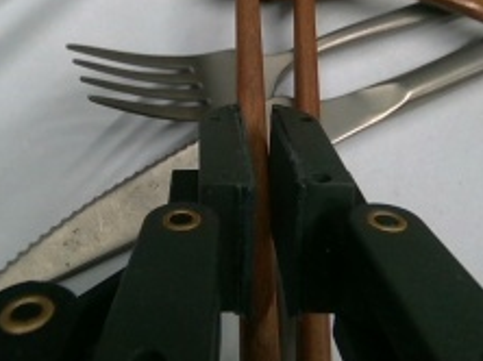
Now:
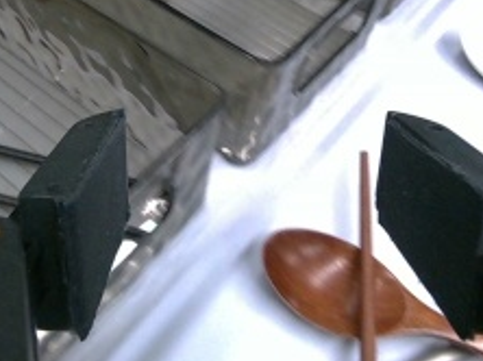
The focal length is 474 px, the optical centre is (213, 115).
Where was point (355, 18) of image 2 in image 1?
out of view
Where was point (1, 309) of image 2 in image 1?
on the gripper
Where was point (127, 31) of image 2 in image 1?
out of view
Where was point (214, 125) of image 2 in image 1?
out of view
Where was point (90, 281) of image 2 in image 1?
on the gripper
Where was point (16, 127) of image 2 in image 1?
out of view
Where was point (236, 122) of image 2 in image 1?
out of view
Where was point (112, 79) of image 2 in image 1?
out of view
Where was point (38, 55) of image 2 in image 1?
out of view
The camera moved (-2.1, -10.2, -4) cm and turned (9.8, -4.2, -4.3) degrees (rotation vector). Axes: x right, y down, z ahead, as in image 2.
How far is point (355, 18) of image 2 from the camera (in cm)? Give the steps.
Match in image 1: out of view, so can't triangulate
Depth by eye ≈ 27.7 cm
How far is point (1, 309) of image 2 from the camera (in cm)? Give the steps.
Match in image 1: it moves with the camera, so can't triangulate
Depth by eye ≈ 5.4 cm
